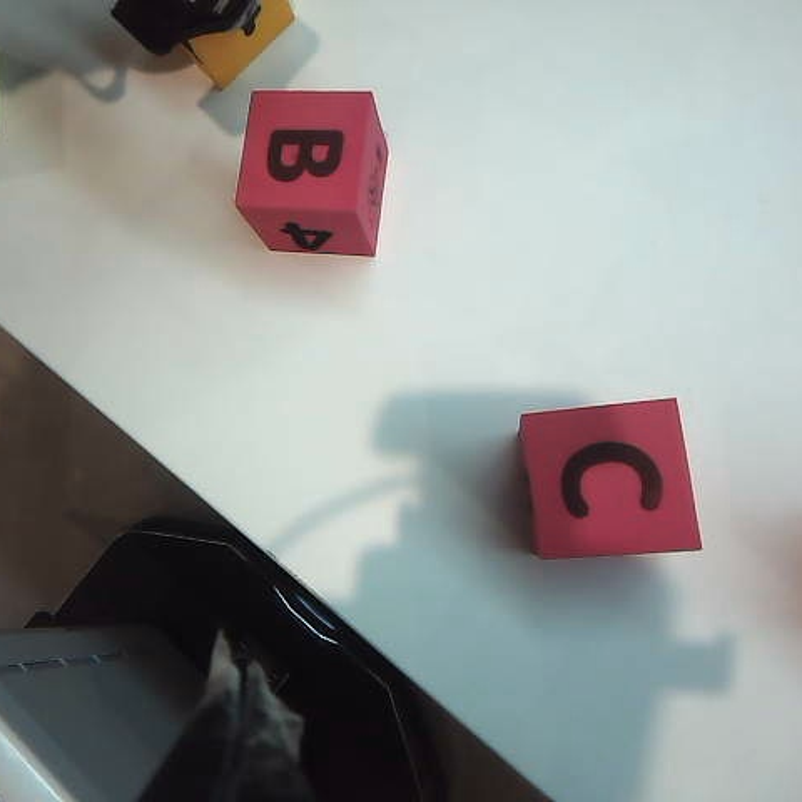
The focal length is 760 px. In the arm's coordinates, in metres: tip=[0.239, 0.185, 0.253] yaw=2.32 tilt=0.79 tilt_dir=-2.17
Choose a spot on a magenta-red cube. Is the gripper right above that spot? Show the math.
Magenta-red cube: at (314, 146)
Where the gripper would land: (417, 608)
Offset right in the picture ~ -0.033 m
Offset up in the picture ~ 0.181 m
Picture right, in the arm's axes = (cos(yaw), sin(yaw)) = (cos(2.32), sin(2.32)) = (-0.681, 0.732)
Picture up, in the arm's axes = (-sin(yaw), cos(yaw)) = (-0.732, -0.681)
Move = offset right * picture right + offset up * picture up = -0.033 * (-0.681, 0.732) + 0.181 * (-0.732, -0.681) = (-0.110, -0.147) m
New position = tip + move = (0.239, 0.185) + (-0.110, -0.147) = (0.129, 0.038) m
Distance to move = sqrt((-0.110)**2 + (-0.147)**2) = 0.184 m
Lined up (within 0.02 m)? 0.184 >= 0.02, so no
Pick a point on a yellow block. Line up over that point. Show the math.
Yellow block: at (223, 54)
Where the gripper would land: (417, 608)
Offset right in the picture ~ -0.084 m
Offset up in the picture ~ 0.250 m
Picture right, in the arm's axes = (cos(yaw), sin(yaw)) = (cos(2.32), sin(2.32)) = (-0.681, 0.732)
Picture up, in the arm's axes = (-sin(yaw), cos(yaw)) = (-0.732, -0.681)
Move = offset right * picture right + offset up * picture up = -0.084 * (-0.681, 0.732) + 0.250 * (-0.732, -0.681) = (-0.126, -0.232) m
New position = tip + move = (0.239, 0.185) + (-0.126, -0.232) = (0.113, -0.047) m
Distance to move = sqrt((-0.126)**2 + (-0.232)**2) = 0.264 m
Lined up before the move (within 0.02 m)? 0.264 >= 0.02, so no
